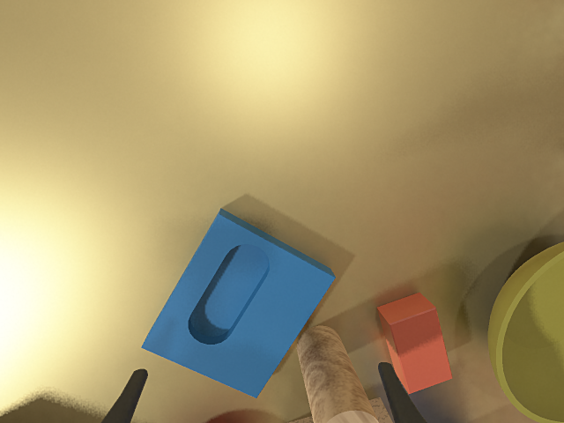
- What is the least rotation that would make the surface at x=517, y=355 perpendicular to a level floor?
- 48 degrees
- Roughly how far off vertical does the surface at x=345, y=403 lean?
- 0 degrees
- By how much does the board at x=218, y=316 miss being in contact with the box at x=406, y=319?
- 44 millimetres
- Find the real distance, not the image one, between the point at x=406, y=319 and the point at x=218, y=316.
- 121 millimetres
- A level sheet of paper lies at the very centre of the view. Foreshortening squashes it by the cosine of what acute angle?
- 14 degrees
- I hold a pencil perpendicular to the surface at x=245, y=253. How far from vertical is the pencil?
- 0 degrees
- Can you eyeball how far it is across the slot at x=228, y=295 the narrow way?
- 28 millimetres
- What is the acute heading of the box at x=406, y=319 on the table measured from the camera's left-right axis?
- 72 degrees
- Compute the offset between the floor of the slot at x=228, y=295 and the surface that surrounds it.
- 9 millimetres
